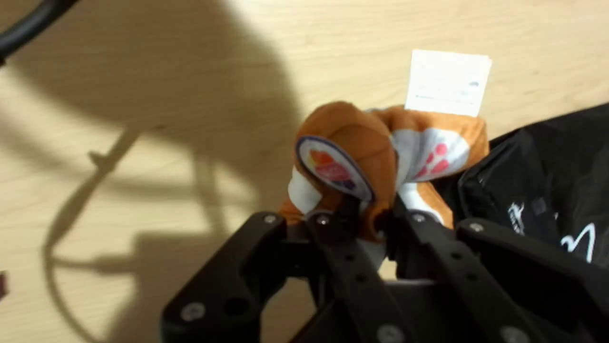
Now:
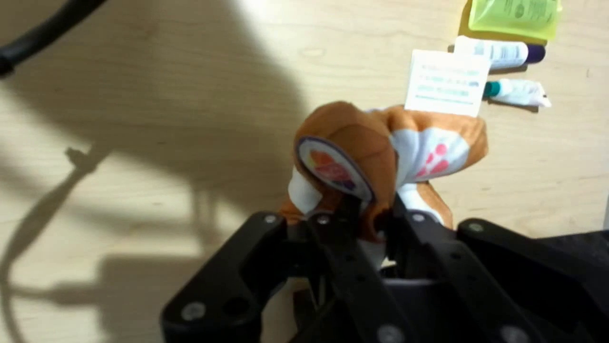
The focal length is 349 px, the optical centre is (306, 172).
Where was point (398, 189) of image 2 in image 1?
moved
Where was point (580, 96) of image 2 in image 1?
out of view
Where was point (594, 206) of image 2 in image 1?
out of view
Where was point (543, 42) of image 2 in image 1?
out of view
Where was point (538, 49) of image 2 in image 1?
out of view
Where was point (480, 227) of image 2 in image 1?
on the gripper
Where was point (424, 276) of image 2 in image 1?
on the gripper
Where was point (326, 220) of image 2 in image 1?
on the gripper
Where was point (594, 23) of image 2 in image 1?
out of view
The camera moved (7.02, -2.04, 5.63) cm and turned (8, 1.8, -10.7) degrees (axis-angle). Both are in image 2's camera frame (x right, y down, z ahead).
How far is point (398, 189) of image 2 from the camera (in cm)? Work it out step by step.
Same point in image 1: it moved, so can't triangulate
Depth by eye ~ 15.3 cm
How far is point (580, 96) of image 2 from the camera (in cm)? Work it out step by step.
Same point in image 1: out of view, so can't triangulate
Depth by eye ~ 33.4 cm
